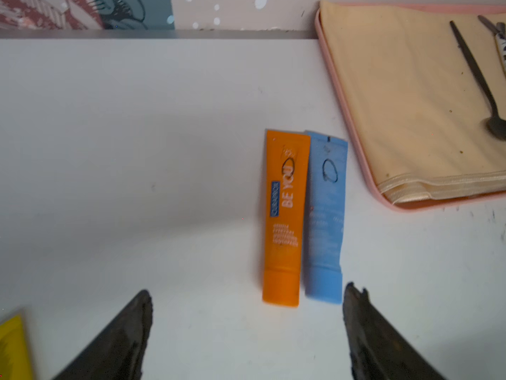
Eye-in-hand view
**Which side would I find the blue tube at <325, 212> on relative to my fingers, left or right?**
Right

**Estimate the left/right move needed to align the gripper with the pink tray at <422, 205>.**
177 mm right

**Relative to my gripper, is the orange tube at <285, 212> on the left or the right?**
Right

**If the gripper moves 75 mm in the direction it points, is it still short of the blue tube at <325, 212>, or not? (Y/N)**
Y

